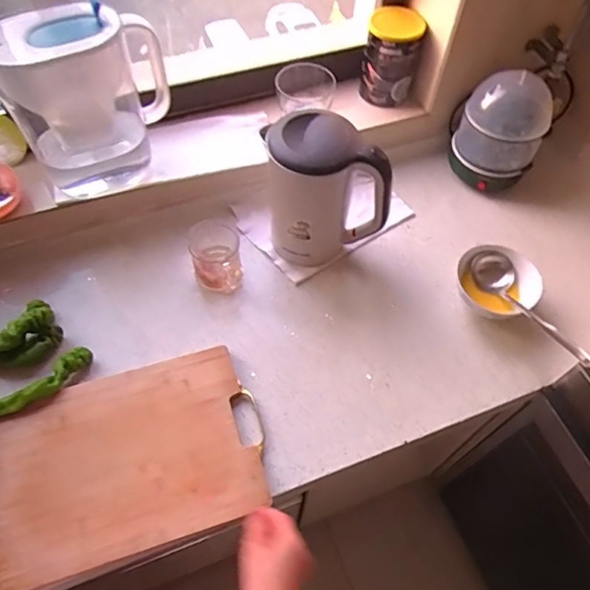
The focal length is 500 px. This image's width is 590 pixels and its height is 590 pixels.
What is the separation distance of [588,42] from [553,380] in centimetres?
65.5

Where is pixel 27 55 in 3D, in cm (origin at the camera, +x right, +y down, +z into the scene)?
(-35.4, -31.6, 66.9)

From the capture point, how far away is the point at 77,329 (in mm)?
822

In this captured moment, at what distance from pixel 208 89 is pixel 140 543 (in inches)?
29.91

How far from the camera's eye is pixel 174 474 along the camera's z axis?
674mm

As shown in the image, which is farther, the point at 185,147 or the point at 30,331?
the point at 185,147

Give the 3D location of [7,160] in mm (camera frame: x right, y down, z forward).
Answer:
(-469, -219, 819)

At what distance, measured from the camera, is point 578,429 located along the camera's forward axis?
762 mm

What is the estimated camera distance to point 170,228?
932mm

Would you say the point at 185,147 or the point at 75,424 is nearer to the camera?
the point at 75,424

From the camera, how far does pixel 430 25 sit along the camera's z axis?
91.5cm

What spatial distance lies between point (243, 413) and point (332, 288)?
279 mm

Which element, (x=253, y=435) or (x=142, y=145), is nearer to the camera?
(x=253, y=435)

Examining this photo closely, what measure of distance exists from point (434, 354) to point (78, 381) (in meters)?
0.564

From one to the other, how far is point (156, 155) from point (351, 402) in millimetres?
534

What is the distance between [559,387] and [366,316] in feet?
1.033

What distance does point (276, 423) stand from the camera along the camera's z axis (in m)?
0.738

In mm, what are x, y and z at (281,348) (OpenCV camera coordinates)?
(-21, 87, 809)

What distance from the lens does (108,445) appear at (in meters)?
0.697

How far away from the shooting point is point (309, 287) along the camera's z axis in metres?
0.878

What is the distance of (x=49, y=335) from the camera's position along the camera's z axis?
30.61 inches
